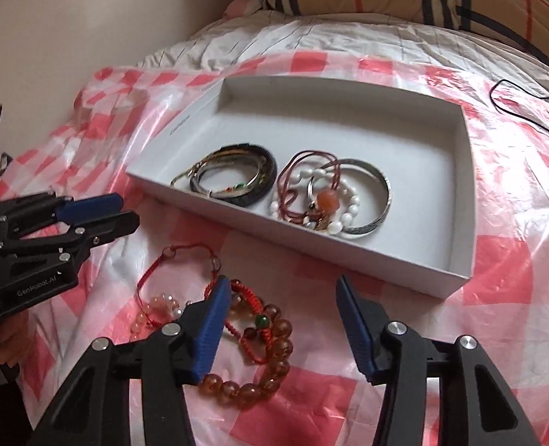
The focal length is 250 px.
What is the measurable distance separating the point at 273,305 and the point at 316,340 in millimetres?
33

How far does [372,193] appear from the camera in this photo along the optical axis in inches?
7.08

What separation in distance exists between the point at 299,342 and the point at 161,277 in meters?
0.112

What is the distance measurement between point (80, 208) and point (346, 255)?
0.195 meters

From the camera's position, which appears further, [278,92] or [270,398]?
[278,92]

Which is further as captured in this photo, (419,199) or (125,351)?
(419,199)

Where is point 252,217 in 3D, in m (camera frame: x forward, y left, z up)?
(0.155, 0.014, 0.003)

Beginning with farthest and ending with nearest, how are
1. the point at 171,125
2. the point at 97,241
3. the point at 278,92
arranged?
the point at 278,92 > the point at 171,125 > the point at 97,241

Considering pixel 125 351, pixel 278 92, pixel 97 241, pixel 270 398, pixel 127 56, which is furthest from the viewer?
pixel 127 56

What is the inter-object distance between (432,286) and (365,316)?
6.8cm

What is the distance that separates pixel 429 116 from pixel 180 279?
269 mm

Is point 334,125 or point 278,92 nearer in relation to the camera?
point 334,125

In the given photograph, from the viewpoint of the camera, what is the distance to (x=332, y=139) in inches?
8.80

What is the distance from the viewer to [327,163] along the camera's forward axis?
197 mm

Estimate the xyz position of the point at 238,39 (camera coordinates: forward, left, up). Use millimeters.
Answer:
(567, 109, 522)

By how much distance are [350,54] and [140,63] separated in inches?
21.02

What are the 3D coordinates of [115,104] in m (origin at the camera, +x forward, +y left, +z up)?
(0.357, 0.298, 0.219)

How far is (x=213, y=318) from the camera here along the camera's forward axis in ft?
0.295

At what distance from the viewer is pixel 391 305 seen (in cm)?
13.3

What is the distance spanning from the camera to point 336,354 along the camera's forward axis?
4.83 inches

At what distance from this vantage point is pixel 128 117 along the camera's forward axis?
322mm

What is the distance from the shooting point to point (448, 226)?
15.1 centimetres

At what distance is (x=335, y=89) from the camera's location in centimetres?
23.5
